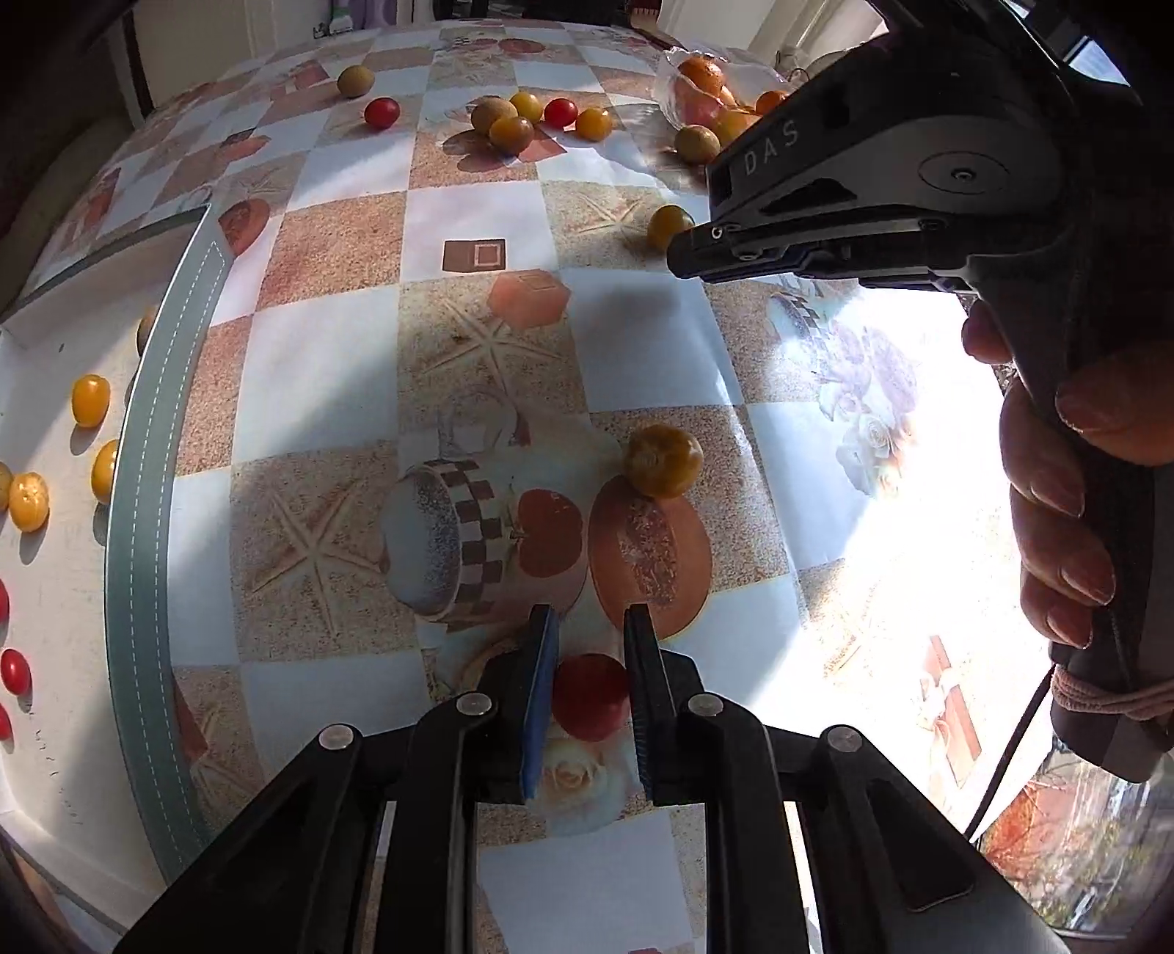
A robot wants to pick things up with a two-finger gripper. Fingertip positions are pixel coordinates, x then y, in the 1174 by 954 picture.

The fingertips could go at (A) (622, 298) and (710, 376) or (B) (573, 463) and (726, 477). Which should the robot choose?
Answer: B

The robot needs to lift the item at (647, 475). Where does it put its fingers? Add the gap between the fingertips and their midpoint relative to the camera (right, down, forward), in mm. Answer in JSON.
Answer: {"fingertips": [[605, 419], [701, 520]], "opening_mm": 45, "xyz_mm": [20, -10, 144]}

